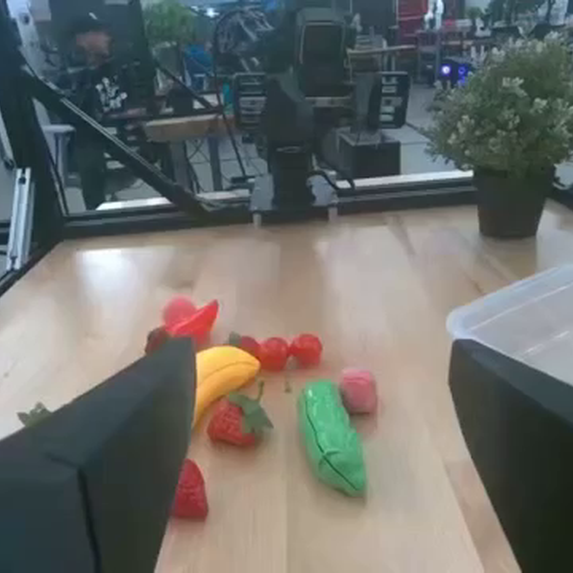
### Panning a tight window horizontally from the red cherry at (306, 344) toward the strawberry at (190, 508): is that a pan to the right or left?
Left

### Measured horizontally, which is nearer the left border of the photo: the red cherry at (306, 344) or the strawberry at (190, 508)?
The strawberry

### In standard image coordinates, where y grows downward, which of the yellow banana or the strawberry at (190, 508) has the smaller y value?
The yellow banana

### Would a leftward sideways sweep of the gripper, in the camera's view, be the direction that could clip the yellow banana?
Yes

